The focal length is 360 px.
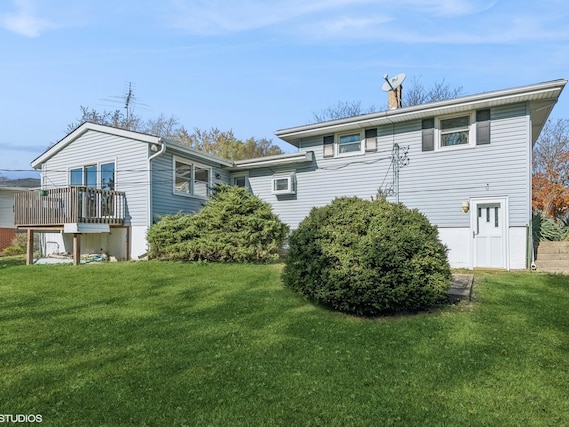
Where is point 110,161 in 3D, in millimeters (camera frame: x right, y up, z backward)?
(-6142, 1833, -12791)

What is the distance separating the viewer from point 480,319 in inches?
193

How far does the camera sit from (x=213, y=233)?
1051 centimetres

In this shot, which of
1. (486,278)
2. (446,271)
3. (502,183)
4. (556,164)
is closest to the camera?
(446,271)

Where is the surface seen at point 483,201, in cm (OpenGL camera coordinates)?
(544, 33, -1004)

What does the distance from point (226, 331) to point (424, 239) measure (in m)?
3.03

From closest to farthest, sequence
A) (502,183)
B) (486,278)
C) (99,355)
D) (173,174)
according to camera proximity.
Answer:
(99,355)
(486,278)
(502,183)
(173,174)

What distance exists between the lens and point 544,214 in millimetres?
16934

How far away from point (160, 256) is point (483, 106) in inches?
402

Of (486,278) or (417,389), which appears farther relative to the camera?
(486,278)

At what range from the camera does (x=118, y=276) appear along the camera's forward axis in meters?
8.21

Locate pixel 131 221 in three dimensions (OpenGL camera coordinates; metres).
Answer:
(-5.15, -0.27, -12.21)

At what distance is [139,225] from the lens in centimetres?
1197

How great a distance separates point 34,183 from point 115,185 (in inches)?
762

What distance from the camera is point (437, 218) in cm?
1077

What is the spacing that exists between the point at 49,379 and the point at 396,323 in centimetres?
388

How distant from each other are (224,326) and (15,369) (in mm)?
2191

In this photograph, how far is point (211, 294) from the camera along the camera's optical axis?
647cm

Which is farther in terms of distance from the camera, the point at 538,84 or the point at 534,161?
the point at 534,161

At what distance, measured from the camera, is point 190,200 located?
13465 mm

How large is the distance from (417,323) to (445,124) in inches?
311

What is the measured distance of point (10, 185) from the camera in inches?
880

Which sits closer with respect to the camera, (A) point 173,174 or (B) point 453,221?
(B) point 453,221
